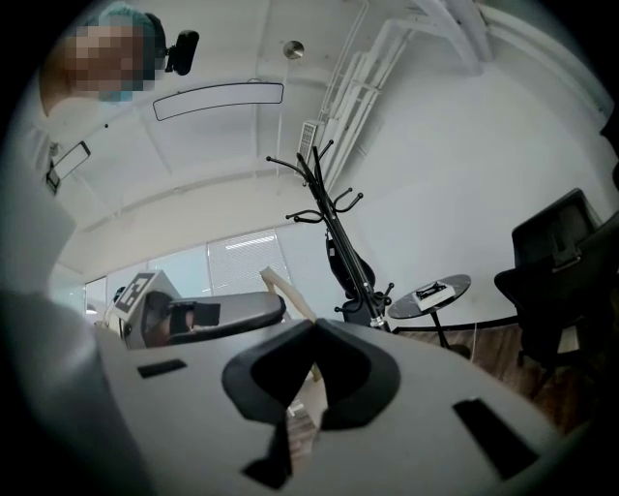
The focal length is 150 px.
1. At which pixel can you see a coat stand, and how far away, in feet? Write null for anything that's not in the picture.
338,233, 1.6 feet
